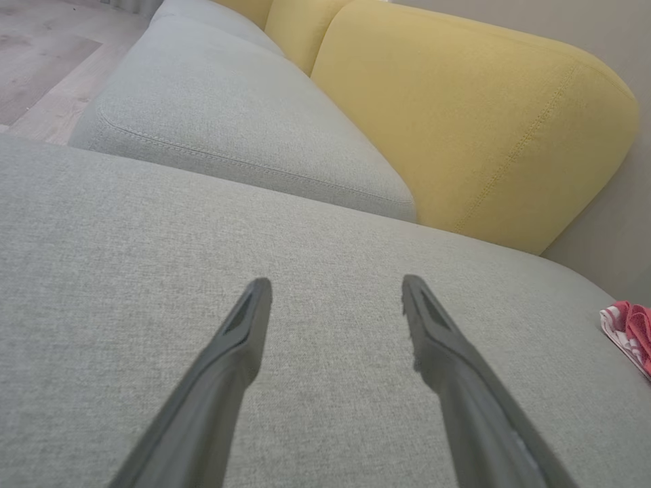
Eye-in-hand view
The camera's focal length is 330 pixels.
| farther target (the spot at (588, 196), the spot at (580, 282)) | spot at (588, 196) |
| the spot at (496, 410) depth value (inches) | 2.4 |
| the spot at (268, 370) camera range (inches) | 6.3 |
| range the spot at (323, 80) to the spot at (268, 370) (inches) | 51.6 |
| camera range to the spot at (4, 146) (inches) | 9.3 |
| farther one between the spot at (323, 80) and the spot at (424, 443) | spot at (323, 80) |
